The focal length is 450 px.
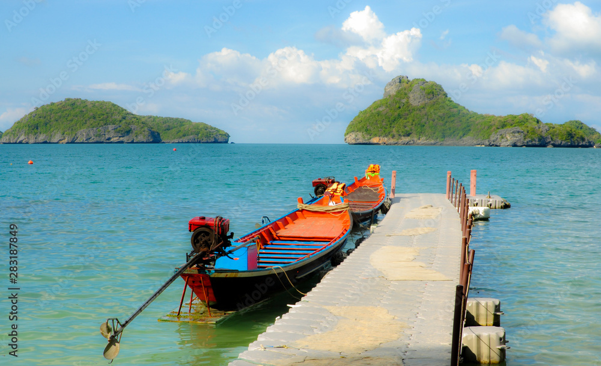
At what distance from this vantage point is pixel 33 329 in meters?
9.48

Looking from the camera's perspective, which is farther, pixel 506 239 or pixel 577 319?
pixel 506 239

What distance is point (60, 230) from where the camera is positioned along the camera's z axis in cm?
1909

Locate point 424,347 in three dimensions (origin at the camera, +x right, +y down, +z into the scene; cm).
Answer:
(171, 226, 629)

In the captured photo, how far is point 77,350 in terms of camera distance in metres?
8.63

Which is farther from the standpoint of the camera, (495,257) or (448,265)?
(495,257)

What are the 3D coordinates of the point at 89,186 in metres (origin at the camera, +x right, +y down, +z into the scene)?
(-17.80, 0.33, 38.44)

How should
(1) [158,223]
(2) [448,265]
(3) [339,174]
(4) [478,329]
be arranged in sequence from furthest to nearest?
(3) [339,174] → (1) [158,223] → (2) [448,265] → (4) [478,329]

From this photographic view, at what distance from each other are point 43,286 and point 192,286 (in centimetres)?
542

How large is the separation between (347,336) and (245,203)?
75.1 ft

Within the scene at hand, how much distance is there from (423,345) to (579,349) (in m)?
3.99

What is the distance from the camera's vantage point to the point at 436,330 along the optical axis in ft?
22.7

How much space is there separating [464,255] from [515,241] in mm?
11179

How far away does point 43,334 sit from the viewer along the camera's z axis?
9258 millimetres

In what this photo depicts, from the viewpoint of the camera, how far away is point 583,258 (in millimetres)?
14617

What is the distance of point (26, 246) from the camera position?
16.2 meters

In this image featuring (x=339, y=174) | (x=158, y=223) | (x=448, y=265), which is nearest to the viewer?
(x=448, y=265)

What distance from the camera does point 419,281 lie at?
9500 mm

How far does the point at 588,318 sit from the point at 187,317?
8.56 m

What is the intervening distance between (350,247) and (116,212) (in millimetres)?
13587

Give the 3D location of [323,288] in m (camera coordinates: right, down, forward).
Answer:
(0.46, 2.09, 9.07)

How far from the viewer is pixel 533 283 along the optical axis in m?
12.2

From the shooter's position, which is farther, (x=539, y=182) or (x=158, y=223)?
(x=539, y=182)
